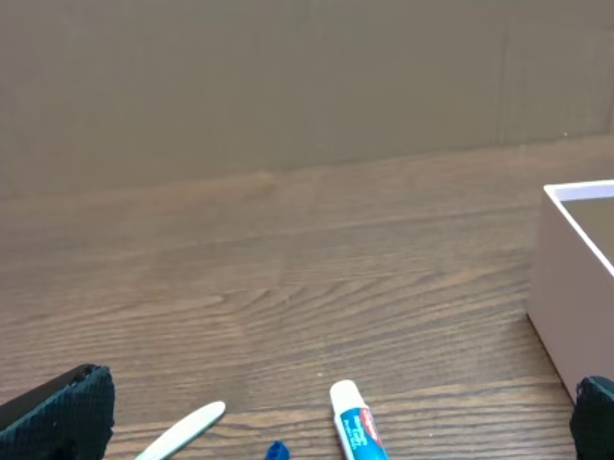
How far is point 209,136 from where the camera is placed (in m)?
0.592

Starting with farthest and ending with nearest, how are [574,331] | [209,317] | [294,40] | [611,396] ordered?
[294,40]
[209,317]
[574,331]
[611,396]

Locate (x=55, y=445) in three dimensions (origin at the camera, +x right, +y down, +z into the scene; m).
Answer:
(-0.041, 0.035, 0.082)

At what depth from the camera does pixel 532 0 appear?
20.15 inches

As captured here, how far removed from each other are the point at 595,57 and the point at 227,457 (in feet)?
1.885

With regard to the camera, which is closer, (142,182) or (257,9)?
(257,9)

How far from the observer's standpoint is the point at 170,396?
1.060 ft

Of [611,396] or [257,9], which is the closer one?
[611,396]

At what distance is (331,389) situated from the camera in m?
0.284

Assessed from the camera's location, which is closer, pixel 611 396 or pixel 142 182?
pixel 611 396

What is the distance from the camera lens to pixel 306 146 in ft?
1.969

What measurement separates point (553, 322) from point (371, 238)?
0.195 meters

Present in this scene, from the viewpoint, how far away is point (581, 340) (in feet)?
0.821

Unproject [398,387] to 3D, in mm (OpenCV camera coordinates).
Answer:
(58, 99, 301)

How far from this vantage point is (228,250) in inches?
18.49

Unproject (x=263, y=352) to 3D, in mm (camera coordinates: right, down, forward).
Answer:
(-30, 86, 346)

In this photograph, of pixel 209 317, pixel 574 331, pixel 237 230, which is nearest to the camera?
pixel 574 331

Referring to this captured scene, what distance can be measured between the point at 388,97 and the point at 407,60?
0.048 meters

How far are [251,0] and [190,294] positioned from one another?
0.315 m

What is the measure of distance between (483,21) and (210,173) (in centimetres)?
36.9

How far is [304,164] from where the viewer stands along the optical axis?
2.008 ft

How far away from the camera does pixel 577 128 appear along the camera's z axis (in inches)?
23.18

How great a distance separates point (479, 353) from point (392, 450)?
0.302 ft
